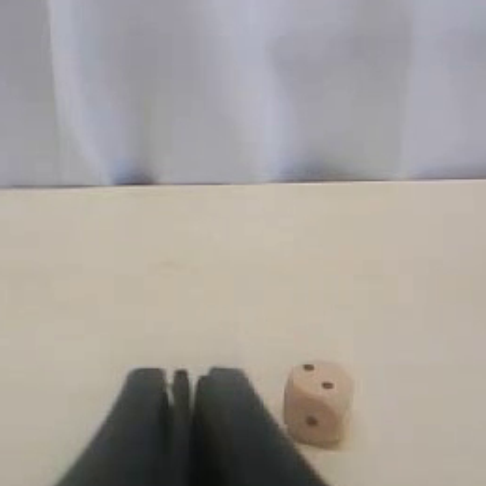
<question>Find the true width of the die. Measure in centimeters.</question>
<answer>About 2.9 centimeters</answer>
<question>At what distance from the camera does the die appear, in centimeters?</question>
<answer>About 42.3 centimeters</answer>
